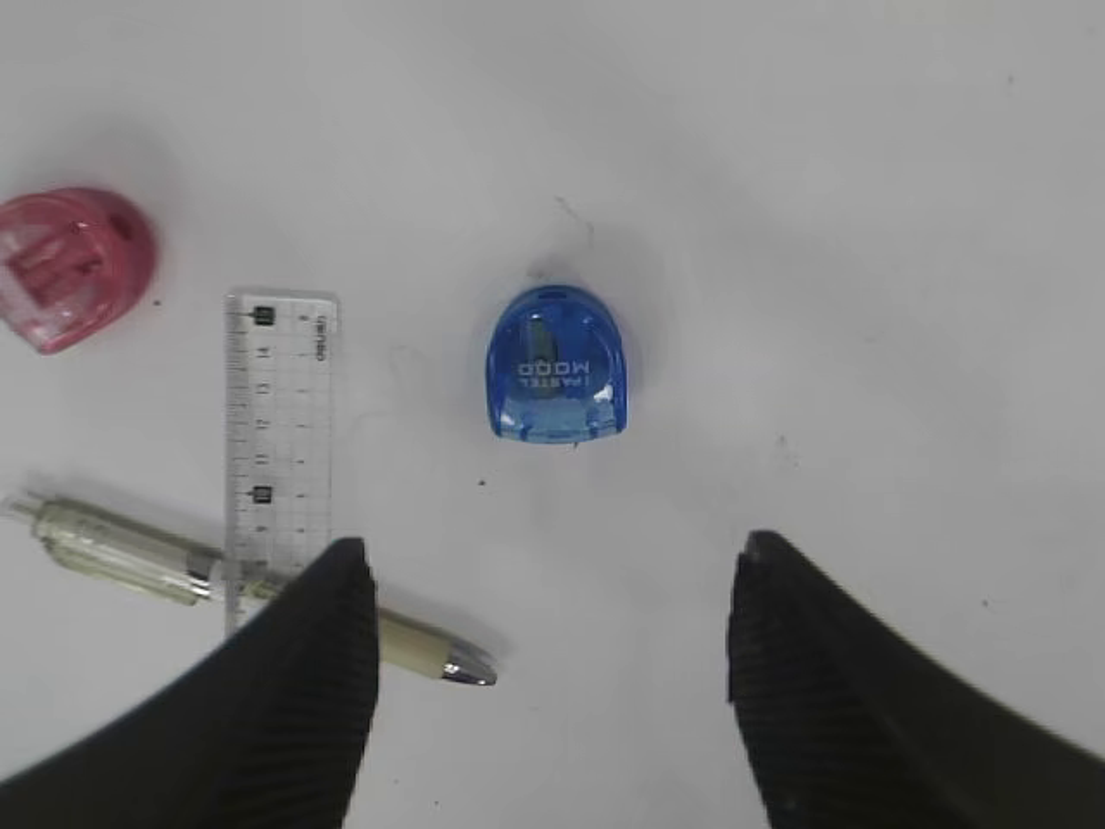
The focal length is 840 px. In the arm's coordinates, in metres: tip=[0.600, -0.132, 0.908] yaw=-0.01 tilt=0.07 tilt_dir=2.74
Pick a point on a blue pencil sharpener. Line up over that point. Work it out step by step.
Blue pencil sharpener: pixel (555, 353)
Where the gripper would land: (567, 333)
Gap right in the image ~ -0.003 m
Gap up in the image ~ -0.005 m
Image right, in the arm's axes = (cos(yaw), sin(yaw)) = (cos(-0.01), sin(-0.01)) = (1.000, -0.010)
Image up, in the arm's axes = (-sin(yaw), cos(yaw)) = (0.010, 1.000)
Move = gap right * image right + gap up * image up = -0.003 * (1.000, -0.010) + (-0.005) * (0.010, 1.000) = (-0.003, -0.005) m
New position = tip + move = (0.600, -0.132) + (-0.003, -0.005) = (0.597, -0.137) m
Length of the move = sqrt((-0.003)**2 + (-0.005)**2) = 0.006 m
Lined up already (within 0.02 m)? 0.006 < 0.02, so yes
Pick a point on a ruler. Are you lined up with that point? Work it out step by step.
Ruler: pixel (282, 332)
Where the gripper would land: (567, 333)
Gap right in the image ~ -0.078 m
Gap up in the image ~ -0.008 m
Image right, in the arm's axes = (cos(yaw), sin(yaw)) = (cos(-0.01), sin(-0.01)) = (1.000, -0.010)
Image up, in the arm's axes = (-sin(yaw), cos(yaw)) = (0.010, 1.000)
Move = gap right * image right + gap up * image up = -0.078 * (1.000, -0.010) + (-0.008) * (0.010, 1.000) = (-0.078, -0.007) m
New position = tip + move = (0.600, -0.132) + (-0.078, -0.007) = (0.522, -0.139) m
Length of the move = sqrt((-0.078)**2 + (-0.007)**2) = 0.078 m
Lined up (within 0.02 m)? 0.078 >= 0.02, so no
